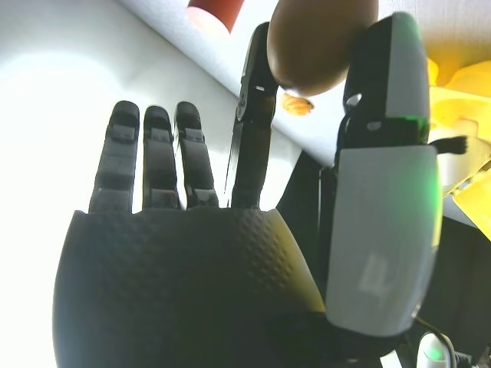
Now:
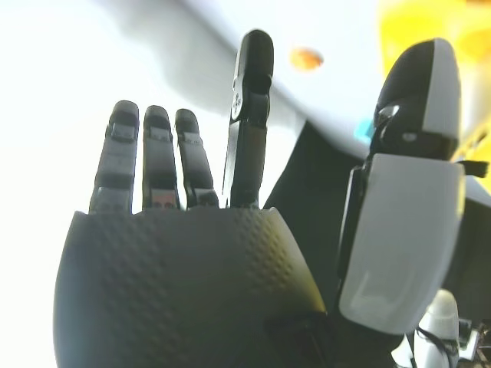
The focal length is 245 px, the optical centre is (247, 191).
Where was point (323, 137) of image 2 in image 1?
[319, 163]
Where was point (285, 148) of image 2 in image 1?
[283, 176]
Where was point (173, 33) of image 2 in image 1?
[176, 82]
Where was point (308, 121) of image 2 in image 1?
[303, 151]
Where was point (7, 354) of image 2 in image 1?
out of view
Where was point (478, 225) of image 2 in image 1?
[474, 246]
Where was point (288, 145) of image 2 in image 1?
[286, 173]
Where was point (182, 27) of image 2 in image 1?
[184, 76]
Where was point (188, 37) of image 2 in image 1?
[190, 84]
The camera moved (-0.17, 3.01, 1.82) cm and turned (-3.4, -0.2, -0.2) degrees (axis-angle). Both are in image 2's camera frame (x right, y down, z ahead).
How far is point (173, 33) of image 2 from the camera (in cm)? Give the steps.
Same point in image 1: (176, 82)
Lens distortion: too large to triangulate
Depth by eye ≈ 28.5 cm
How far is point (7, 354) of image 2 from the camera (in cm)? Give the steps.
Same point in image 1: out of view, so can't triangulate
Depth by eye ≈ 28.6 cm
